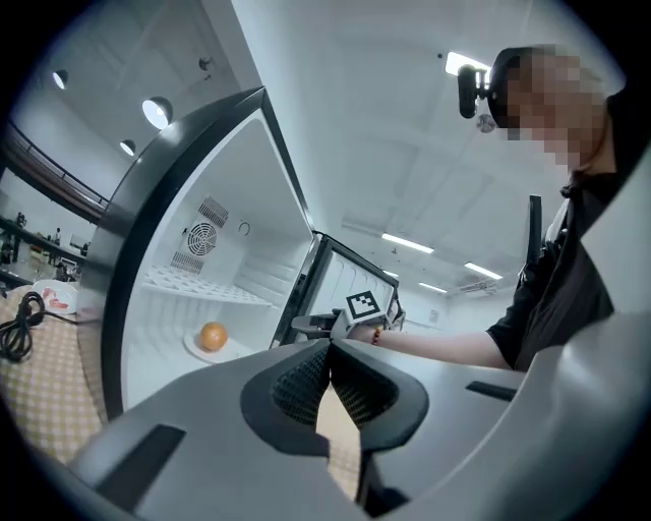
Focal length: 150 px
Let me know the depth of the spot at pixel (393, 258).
531.1 centimetres.

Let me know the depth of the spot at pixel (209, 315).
39.8 centimetres.

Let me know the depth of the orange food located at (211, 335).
29.5 centimetres.

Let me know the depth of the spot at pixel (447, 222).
306.2 centimetres.

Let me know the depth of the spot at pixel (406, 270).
550.9 centimetres.

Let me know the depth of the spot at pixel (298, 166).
156.7 centimetres.

